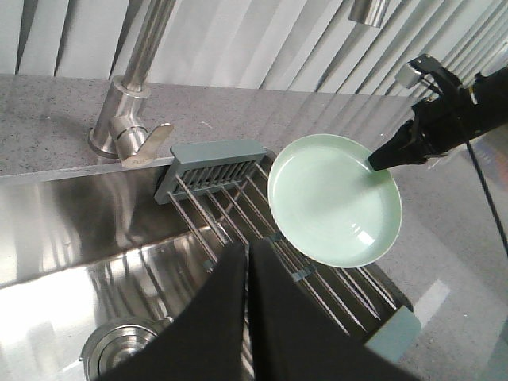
In reality, the plate at pixel (336, 208) is 17.8 cm wide.
The distance between the lens and the plate at pixel (336, 208) is 51.8 cm.
